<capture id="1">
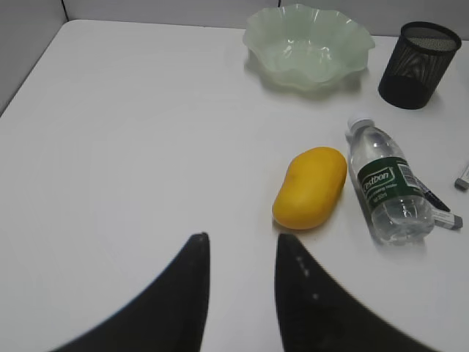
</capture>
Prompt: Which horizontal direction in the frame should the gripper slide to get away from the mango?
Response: Left

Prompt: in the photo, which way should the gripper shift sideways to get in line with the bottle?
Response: Right

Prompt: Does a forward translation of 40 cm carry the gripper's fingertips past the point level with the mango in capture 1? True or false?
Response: True

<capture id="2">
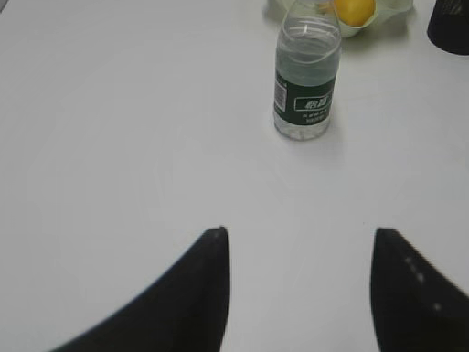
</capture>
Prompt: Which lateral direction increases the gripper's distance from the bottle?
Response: Left

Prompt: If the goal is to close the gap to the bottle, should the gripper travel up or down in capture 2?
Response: Up

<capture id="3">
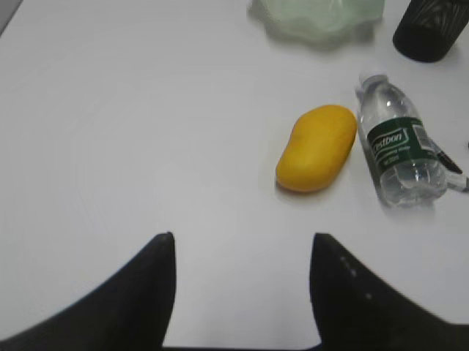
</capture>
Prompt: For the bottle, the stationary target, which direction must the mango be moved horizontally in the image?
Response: Right

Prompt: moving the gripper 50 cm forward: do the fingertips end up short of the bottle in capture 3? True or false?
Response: False

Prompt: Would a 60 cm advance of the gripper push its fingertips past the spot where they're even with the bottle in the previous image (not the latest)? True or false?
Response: True

